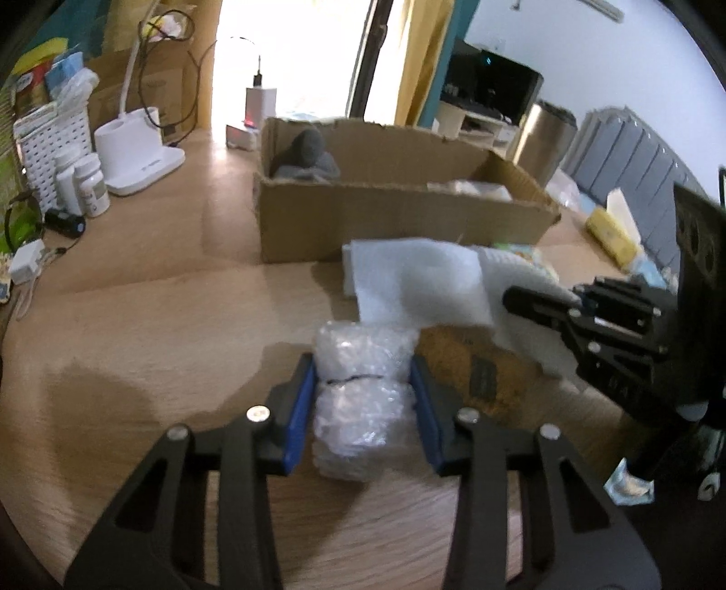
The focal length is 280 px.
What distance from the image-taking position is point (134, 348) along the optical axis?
0.119m

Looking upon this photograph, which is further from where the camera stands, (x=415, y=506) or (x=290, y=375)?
(x=290, y=375)

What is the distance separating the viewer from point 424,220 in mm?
174

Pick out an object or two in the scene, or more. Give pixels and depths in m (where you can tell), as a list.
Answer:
- basket [50,136]
- black label [477,372]: 0.123 m

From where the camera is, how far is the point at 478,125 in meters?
1.260

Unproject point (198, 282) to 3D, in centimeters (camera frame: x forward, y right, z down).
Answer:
(15.9, -10.6, -0.7)

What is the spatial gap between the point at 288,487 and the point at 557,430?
4.32 inches

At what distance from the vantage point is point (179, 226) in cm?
18.8

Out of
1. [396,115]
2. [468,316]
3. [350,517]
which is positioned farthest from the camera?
[396,115]

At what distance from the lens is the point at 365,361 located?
10.4cm

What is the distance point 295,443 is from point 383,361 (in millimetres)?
47

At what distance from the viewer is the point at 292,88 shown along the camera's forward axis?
1006 millimetres

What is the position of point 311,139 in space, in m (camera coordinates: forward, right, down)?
(0.198, -0.040, -0.124)

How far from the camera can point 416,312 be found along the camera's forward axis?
0.523 ft

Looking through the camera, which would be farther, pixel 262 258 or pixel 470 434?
pixel 262 258

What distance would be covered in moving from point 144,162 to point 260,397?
0.300 meters

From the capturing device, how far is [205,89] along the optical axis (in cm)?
34.1

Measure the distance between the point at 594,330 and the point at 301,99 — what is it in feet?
4.649
